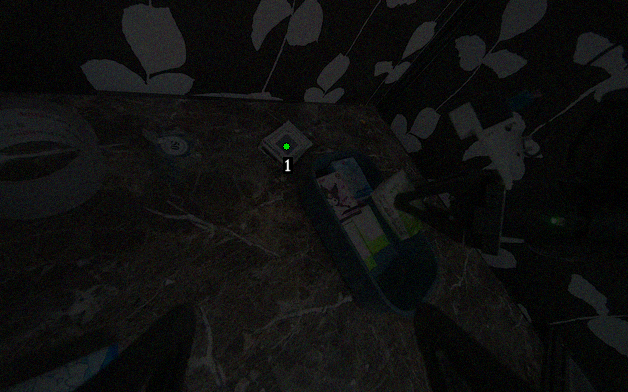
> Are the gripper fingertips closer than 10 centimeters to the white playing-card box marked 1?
No.
